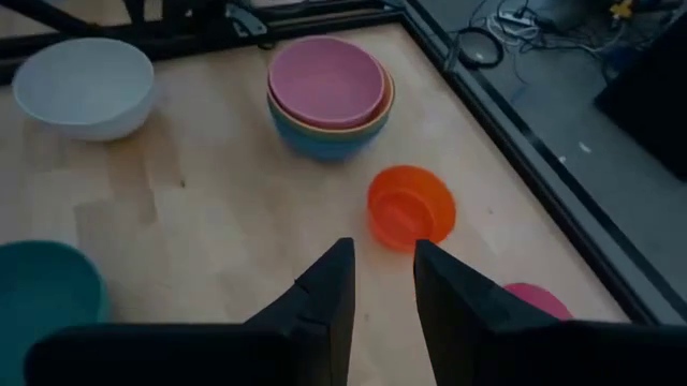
> How much farther forward along the tool axis is the pink bowl seen at x=325, y=74 than the fingertips?
40.5 cm
> In image terms, is the blue bowl seen at x=320, y=149 left of the end effector? Answer yes or no.
Yes
> 57 cm forward along the gripper axis — would that still leave it short of the orange bowl seen at x=411, y=204? Answer yes or no.
No
> left/right + up/down from the gripper's centerline to the pink bowl seen at x=325, y=74
Left: 3.9 cm, then up: 4.1 cm
> Is the gripper more to the left than the orange bowl seen at x=411, y=204 is? Answer yes or no.
Yes
> I need the approach-axis distance from the fingertips to the blue bowl seen at x=320, y=149.
34.9 cm
